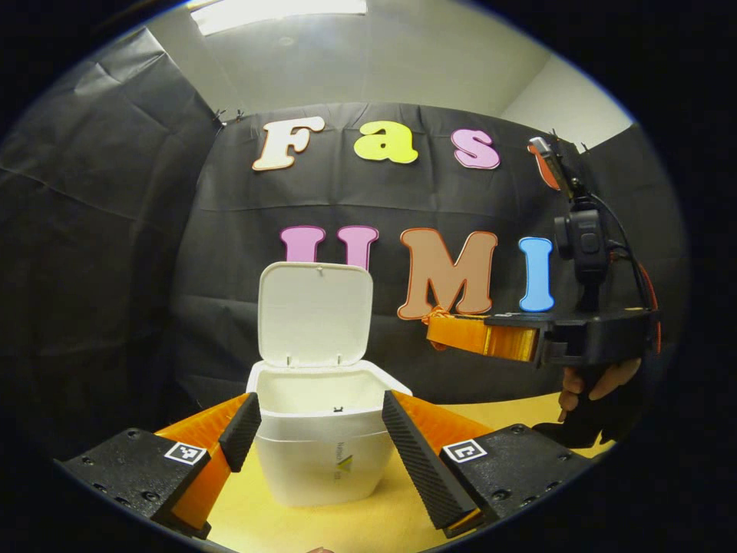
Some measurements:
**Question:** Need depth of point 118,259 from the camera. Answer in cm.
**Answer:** 36.9 centimetres

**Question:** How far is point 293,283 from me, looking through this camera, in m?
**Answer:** 0.365 metres

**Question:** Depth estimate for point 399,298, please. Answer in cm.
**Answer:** 72.0 centimetres

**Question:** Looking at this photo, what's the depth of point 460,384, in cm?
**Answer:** 71.7 centimetres

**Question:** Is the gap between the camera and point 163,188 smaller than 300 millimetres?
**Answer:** no

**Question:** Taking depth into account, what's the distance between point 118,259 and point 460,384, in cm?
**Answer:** 111.8 centimetres

